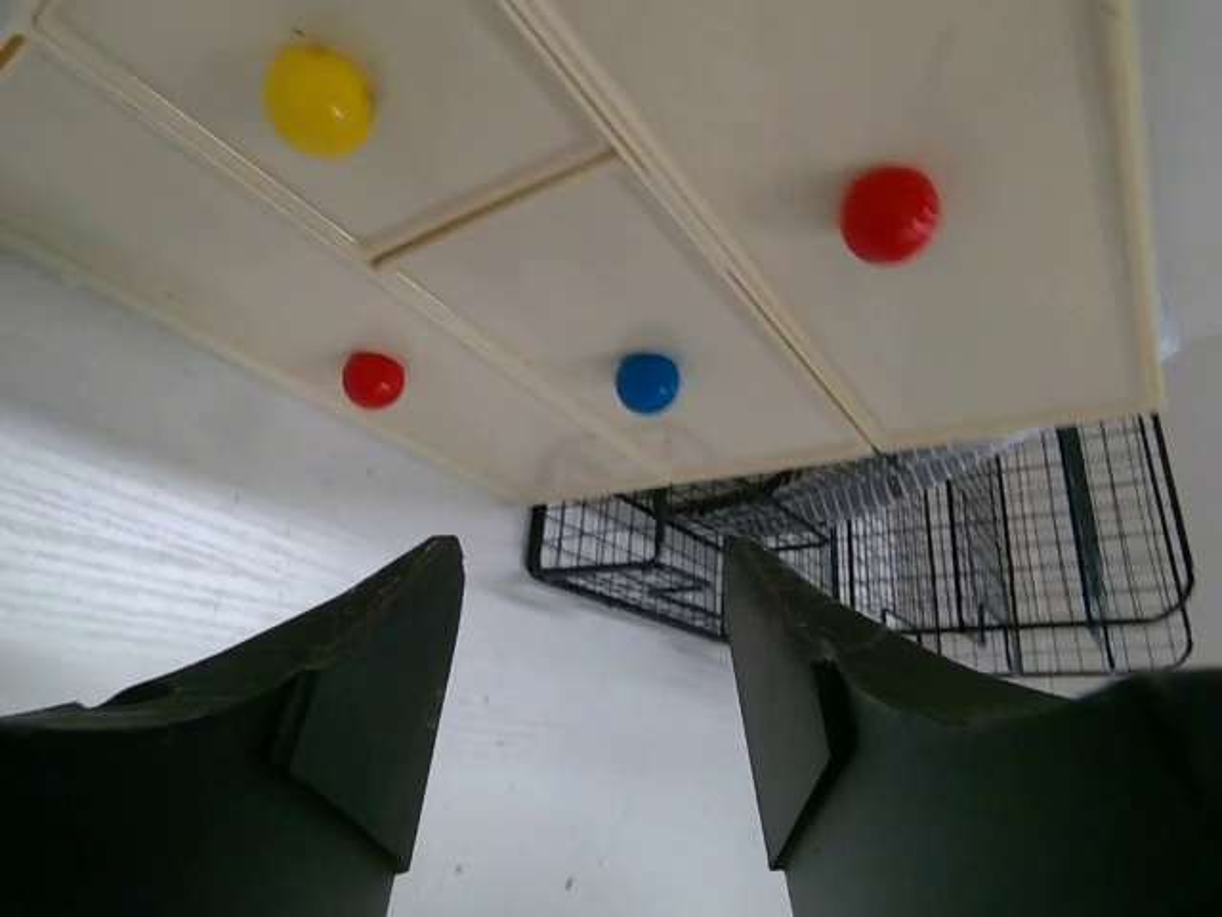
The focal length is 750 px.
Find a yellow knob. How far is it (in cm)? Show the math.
Location: (316, 94)
Edges: (264, 102), (373, 102)
Span in the image = 373 - 264 = 109 px
Real span ≈ 1.9 cm
Depth = focal length * real span / span in the image = 750 * 1.9 / 109 = 13.1 cm
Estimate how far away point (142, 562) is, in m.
0.209
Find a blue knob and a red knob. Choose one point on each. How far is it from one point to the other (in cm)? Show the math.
Blue knob: pixel (646, 381), depth ≈ 21.6 cm
Red knob: pixel (888, 209), depth ≈ 14.4 cm
Gap across the image ≈ 5.1 cm
Depth gap = 21.6 - 14.4 = 7.2 cm
Total distance = sqrt(gap across the image^2 + depth gap^2) = sqrt(5.1^2 + 7.2^2) = 8.8 cm
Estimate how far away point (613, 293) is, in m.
0.189
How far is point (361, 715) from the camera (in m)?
0.092
